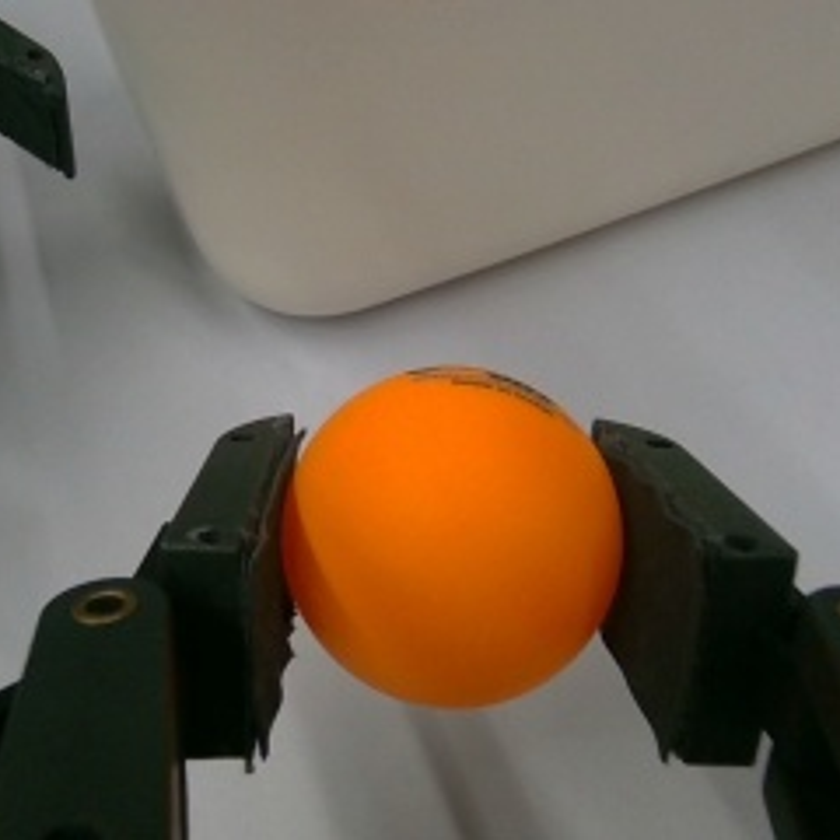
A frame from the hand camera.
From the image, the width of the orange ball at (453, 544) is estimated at 32 millimeters.
